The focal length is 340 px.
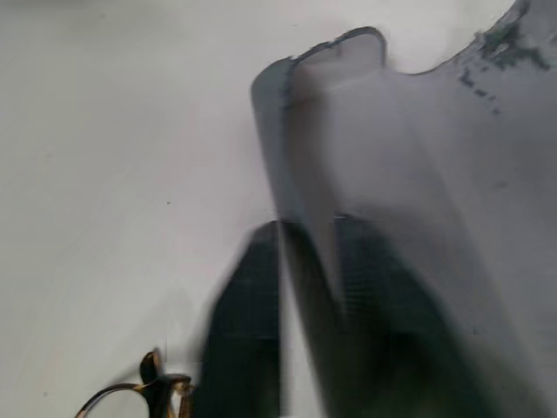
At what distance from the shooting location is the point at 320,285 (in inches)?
3.54

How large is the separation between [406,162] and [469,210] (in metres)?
0.03

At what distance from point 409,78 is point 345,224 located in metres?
0.08

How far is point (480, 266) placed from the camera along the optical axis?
4.11 inches

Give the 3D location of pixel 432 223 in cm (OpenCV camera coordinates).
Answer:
(5.2, 0.5, 11.1)

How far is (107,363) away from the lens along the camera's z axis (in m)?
0.12

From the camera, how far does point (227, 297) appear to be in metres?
0.07

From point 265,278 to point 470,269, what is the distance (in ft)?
0.23

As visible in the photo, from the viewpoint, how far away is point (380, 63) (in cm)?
13.9

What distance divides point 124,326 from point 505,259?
0.13 meters

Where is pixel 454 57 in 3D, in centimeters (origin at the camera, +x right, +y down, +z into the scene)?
(7.5, -6.3, 14.1)

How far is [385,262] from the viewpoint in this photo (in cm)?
7.3

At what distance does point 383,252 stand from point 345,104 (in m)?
0.07

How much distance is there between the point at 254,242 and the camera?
0.08 metres

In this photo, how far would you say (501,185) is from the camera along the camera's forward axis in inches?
4.50

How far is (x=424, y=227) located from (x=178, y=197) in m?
0.09

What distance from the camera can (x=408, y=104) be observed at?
0.429 feet

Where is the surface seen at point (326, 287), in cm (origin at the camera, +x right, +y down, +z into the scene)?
(1.4, 2.0, 8.8)
